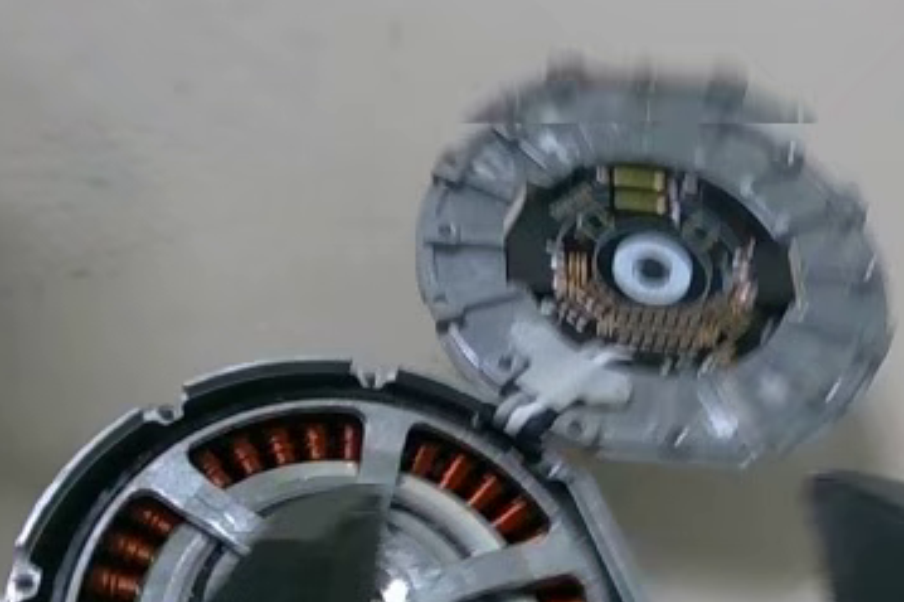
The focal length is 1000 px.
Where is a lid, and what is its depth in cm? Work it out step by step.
Pixel: (643, 270)
Endpoints: (420, 250), (882, 282)
Size in pixels = √((882 − 420)² + (282 − 250)²) = 463 px
True size ≈ 8.8 cm
Depth = focal length × true size ÷ size in pixels = 1000 × 8.8 ÷ 463 = 19.0 cm
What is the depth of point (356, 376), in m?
0.156
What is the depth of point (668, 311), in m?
0.177
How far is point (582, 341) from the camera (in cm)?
17.0
